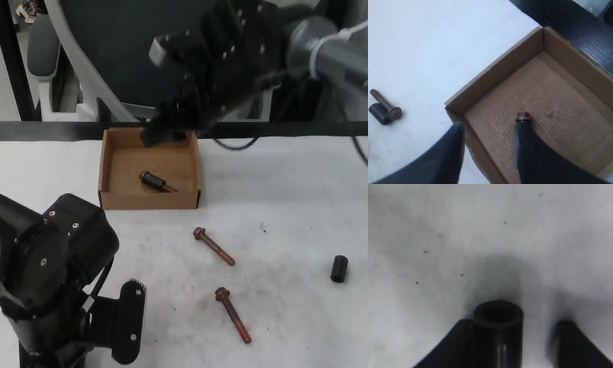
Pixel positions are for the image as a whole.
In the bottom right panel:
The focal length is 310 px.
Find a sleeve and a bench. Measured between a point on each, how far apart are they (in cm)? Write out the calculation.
Sleeve: pixel (498, 361), depth ≈ 9.5 cm
Bench: pixel (594, 216), depth ≈ 9.2 cm
Offset in the image plane ≈ 5.2 cm
Depth offset = 9.5 - 9.2 = 0.3 cm
Distance = sqrt(offset in the image plane^2 + depth offset^2) = sqrt(5.2^2 + 0.3^2) = 5.2 cm
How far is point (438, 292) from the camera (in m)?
0.105
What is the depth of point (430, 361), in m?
0.085
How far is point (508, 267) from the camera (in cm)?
10.0
